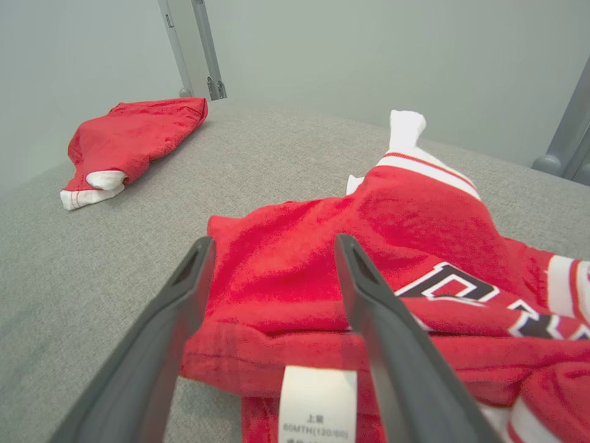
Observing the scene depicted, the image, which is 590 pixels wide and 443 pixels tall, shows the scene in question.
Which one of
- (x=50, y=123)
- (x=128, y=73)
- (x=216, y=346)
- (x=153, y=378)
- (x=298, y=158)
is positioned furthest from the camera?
(x=128, y=73)

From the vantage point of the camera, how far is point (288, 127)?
1.326ft

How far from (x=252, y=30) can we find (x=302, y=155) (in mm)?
700

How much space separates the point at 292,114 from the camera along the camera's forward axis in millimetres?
449

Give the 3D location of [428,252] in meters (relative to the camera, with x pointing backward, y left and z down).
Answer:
(-0.166, -0.069, 0.016)

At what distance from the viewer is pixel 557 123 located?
0.51m

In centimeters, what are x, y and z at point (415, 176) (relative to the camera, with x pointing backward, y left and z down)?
(-16.9, -6.4, -2.4)

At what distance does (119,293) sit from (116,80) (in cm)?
87.6

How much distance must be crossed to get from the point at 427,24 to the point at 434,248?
1.846 feet

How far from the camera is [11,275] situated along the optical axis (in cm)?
25.5

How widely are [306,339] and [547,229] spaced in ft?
0.69

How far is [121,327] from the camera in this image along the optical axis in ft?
0.65

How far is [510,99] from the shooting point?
1.767 ft

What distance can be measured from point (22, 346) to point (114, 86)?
2.865 feet

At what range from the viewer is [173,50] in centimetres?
93.2

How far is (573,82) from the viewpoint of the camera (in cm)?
47.2

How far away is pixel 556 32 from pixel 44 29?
3.393 ft

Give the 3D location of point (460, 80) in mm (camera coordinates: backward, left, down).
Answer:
(-572, -297, -255)

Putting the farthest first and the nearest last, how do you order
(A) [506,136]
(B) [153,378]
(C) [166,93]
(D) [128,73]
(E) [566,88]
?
1. (C) [166,93]
2. (D) [128,73]
3. (A) [506,136]
4. (E) [566,88]
5. (B) [153,378]

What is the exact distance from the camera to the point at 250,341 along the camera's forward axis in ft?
0.40

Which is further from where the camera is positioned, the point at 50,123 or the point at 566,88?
the point at 50,123

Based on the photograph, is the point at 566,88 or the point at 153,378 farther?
the point at 566,88

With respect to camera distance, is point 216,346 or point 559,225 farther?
point 559,225
